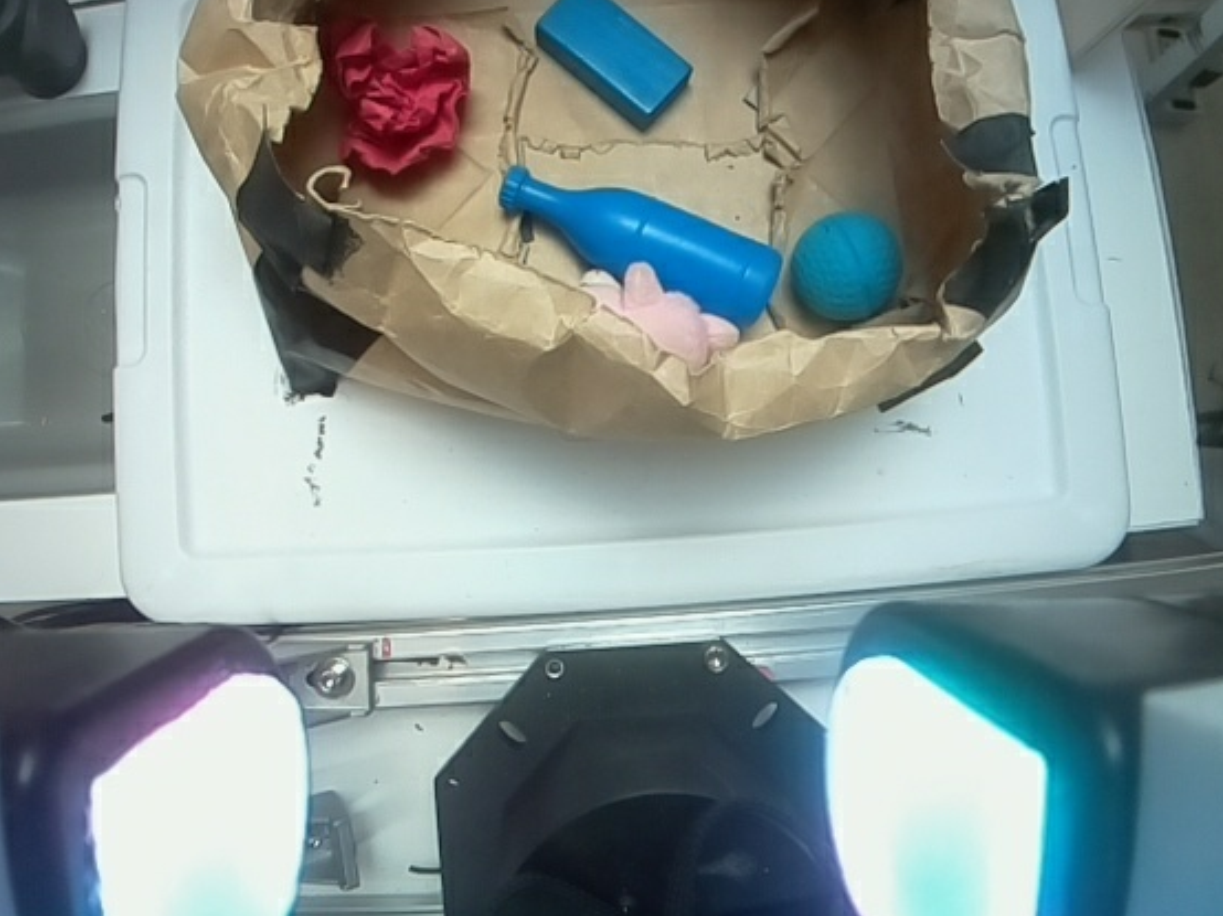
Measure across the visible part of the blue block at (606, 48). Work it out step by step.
Real size ≈ 6.5 cm
Endpoints: (554, 5), (671, 102)
Size in the image = √((671 − 554)² + (102 − 5)²) = 152 px
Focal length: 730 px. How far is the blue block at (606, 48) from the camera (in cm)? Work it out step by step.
Depth = focal length × real size / size in the image = 730 × 6.5 / 152 = 31.2 cm
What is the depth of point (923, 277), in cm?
27.2
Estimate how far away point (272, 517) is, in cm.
29.6
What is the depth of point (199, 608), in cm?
29.1
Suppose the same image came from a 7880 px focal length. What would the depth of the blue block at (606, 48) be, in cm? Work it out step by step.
Depth = focal length × real size / size in the image = 7880 × 6.5 / 152 = 337.0 cm
